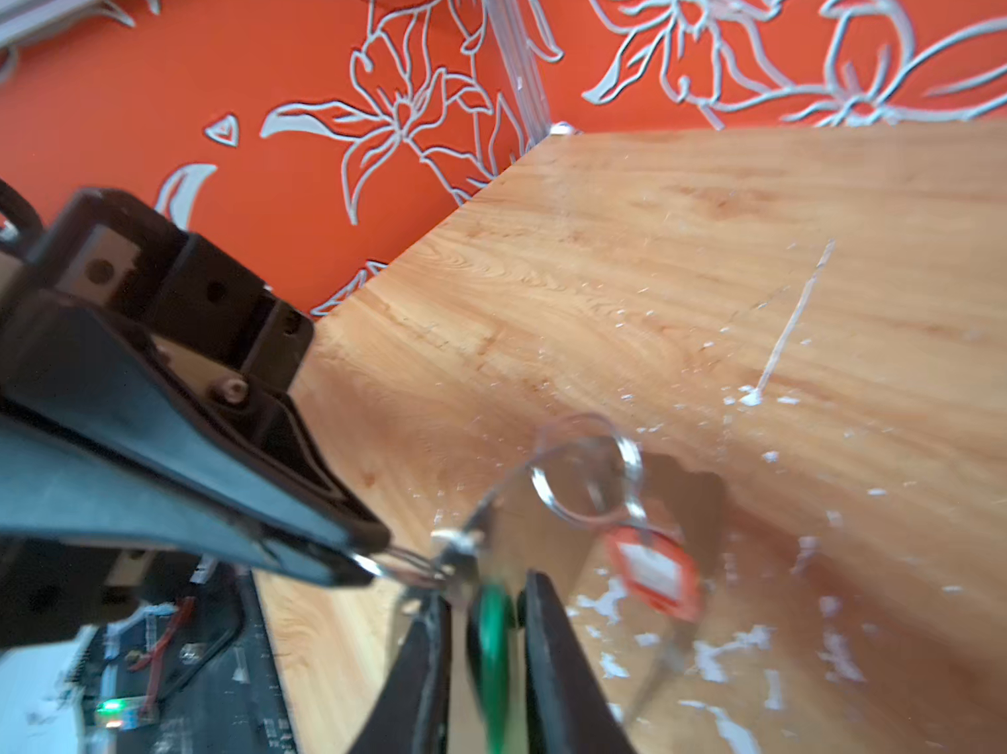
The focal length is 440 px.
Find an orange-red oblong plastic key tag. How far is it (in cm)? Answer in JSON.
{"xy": [657, 573], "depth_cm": 25.4}
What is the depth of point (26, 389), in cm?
8.7
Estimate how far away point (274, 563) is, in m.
0.077
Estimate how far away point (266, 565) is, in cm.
7.7
